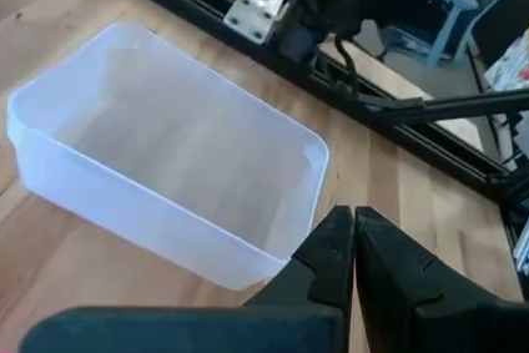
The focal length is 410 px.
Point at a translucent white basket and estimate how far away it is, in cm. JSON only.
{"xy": [155, 149], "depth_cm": 31.9}
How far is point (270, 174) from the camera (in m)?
0.36
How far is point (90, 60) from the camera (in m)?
0.27
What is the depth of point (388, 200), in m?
0.44
